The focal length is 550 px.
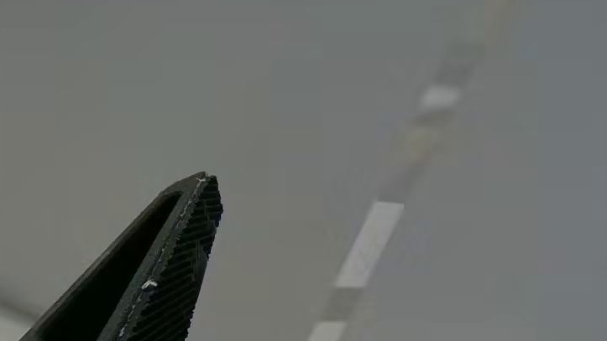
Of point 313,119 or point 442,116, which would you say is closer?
point 442,116

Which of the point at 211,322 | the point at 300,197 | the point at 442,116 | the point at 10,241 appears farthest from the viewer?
the point at 10,241

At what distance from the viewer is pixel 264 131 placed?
44.7cm

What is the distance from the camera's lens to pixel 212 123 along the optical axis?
45.9cm

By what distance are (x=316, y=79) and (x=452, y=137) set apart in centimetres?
11.2

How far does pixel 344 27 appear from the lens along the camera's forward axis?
397 mm

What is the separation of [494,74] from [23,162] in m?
0.42

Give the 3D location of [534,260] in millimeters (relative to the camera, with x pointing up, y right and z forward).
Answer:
(-73, 186, 416)

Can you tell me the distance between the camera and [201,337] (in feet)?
1.82

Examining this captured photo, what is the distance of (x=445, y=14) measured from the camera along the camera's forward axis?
0.37 m

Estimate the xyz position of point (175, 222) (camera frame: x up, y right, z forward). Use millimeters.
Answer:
(-10, -24, 107)

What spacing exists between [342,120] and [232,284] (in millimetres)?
196

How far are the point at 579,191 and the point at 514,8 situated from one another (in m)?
0.14

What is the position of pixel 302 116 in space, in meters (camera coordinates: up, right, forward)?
(0.042, 0.001, 0.432)

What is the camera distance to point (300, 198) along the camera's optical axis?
45.9cm

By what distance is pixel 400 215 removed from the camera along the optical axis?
437 millimetres

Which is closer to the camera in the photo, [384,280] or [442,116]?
[442,116]

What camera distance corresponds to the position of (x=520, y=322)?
0.44 metres

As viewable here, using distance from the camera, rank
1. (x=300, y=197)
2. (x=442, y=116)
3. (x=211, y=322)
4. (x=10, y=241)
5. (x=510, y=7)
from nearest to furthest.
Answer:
(x=510, y=7) < (x=442, y=116) < (x=300, y=197) < (x=211, y=322) < (x=10, y=241)

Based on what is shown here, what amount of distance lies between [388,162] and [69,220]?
1.030 ft

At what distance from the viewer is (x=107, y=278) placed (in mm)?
97

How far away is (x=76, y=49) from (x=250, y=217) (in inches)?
7.54

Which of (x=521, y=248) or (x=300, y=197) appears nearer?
(x=521, y=248)
